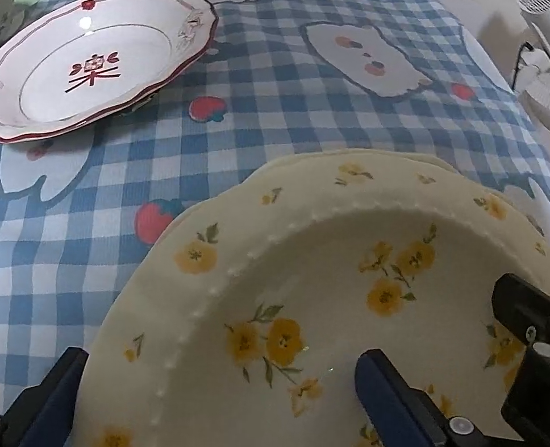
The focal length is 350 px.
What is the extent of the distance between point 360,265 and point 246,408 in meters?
0.063

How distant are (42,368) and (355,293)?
135 millimetres

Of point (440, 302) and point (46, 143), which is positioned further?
point (46, 143)

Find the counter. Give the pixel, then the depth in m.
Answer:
(275, 95), 0.202 m

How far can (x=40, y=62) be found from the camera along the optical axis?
20.5 centimetres

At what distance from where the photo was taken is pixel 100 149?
175 mm

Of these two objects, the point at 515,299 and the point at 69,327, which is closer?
the point at 515,299

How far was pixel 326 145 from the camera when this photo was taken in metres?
0.183

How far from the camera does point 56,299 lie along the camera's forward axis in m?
0.132

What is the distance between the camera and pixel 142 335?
8.9 centimetres

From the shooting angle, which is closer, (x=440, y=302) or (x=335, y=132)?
(x=440, y=302)

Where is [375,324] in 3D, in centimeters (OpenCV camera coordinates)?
(3.9, 3.7, 12.4)

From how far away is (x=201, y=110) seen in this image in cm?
19.2

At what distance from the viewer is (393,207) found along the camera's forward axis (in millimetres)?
119

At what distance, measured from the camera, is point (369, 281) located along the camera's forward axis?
124 millimetres

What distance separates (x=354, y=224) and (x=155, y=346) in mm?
74

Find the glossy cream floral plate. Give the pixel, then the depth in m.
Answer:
[304, 311], 0.116 m

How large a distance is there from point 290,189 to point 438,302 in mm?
74

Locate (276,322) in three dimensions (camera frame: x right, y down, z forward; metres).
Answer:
(0.001, 0.032, 0.112)
